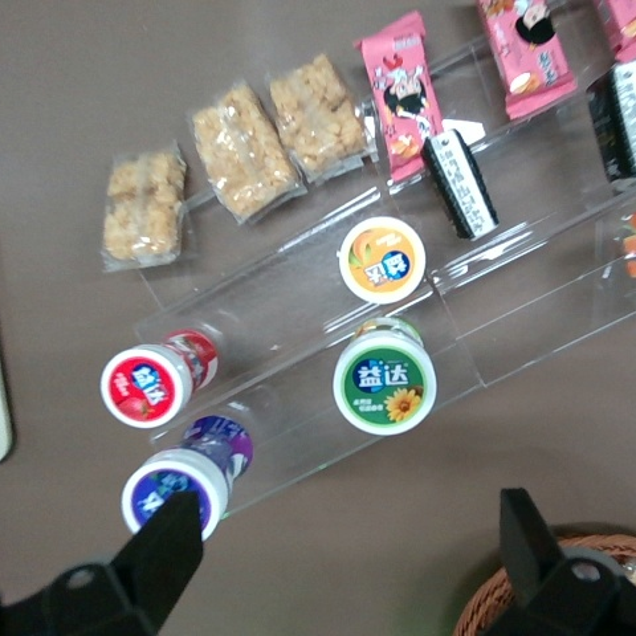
Give the along-axis distance from the fingertip plane to the green label seen at (x=383, y=383). Answer: Approx. 4.7 inches.
Lateral offset, tool tip to the green label seen at (x=383, y=383)? Answer: Right 0.3 inches.
